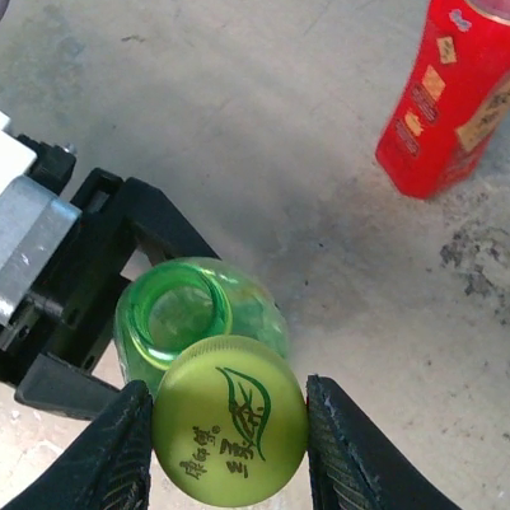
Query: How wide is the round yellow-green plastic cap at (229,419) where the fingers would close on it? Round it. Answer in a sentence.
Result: The round yellow-green plastic cap at (229,419) is roughly 3 centimeters across.
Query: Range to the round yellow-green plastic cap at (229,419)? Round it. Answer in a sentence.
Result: The range from the camera to the round yellow-green plastic cap at (229,419) is 9 centimeters.
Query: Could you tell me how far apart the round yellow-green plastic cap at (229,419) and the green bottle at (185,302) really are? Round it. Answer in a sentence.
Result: The Euclidean distance from the round yellow-green plastic cap at (229,419) to the green bottle at (185,302) measures 6 centimeters.
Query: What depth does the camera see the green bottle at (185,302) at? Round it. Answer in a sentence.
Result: The distance from the camera to the green bottle at (185,302) is 15 centimeters.
